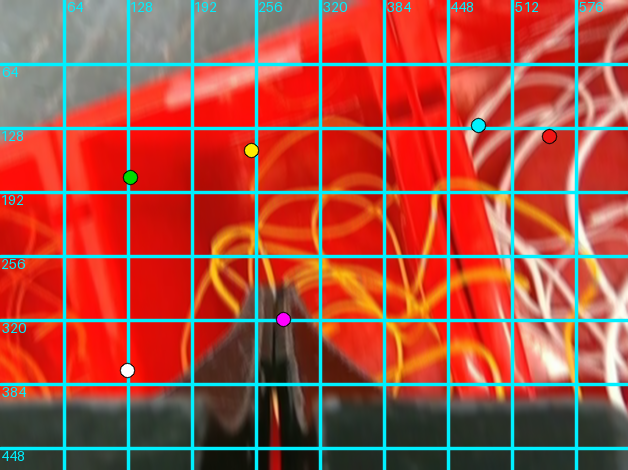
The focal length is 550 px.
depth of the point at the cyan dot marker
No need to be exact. 21 centimeters
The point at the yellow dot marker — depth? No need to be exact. 25 centimeters
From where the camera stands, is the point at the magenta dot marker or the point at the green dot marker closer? the point at the magenta dot marker
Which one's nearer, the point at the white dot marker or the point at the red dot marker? the point at the white dot marker
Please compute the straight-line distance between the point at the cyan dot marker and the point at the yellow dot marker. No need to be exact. 10 centimeters
